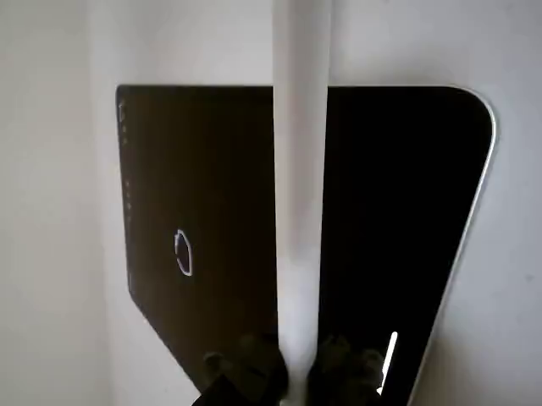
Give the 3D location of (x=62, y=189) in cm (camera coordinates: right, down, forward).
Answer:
(-25.5, -4.5, 40.7)

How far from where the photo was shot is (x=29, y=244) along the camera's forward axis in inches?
16.08

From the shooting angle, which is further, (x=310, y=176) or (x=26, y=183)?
(x=26, y=183)

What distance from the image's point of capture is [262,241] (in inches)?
5.34

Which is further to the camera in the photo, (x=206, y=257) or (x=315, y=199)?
(x=206, y=257)

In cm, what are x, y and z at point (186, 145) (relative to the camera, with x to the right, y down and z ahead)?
(-3.7, -4.8, 18.1)

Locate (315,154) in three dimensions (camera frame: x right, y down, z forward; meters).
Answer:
(0.016, -0.016, 0.070)

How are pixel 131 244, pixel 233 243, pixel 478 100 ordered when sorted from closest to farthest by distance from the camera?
1. pixel 478 100
2. pixel 233 243
3. pixel 131 244

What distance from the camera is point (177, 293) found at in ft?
0.763

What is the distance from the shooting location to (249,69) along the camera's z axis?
5.31 inches

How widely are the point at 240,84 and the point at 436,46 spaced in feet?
0.278

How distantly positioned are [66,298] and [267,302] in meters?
0.440

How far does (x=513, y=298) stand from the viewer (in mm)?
72

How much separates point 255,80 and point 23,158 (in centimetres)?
37.7

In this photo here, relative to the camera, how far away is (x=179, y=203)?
203 mm

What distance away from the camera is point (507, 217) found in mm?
71

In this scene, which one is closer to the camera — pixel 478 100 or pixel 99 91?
pixel 478 100

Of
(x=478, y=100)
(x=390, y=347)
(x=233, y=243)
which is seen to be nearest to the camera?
(x=478, y=100)

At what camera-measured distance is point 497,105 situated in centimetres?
6.9

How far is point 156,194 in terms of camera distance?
0.774 ft

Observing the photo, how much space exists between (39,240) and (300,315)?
1.476 feet

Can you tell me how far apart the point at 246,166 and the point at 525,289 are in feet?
0.344

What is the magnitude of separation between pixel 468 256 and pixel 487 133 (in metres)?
0.032
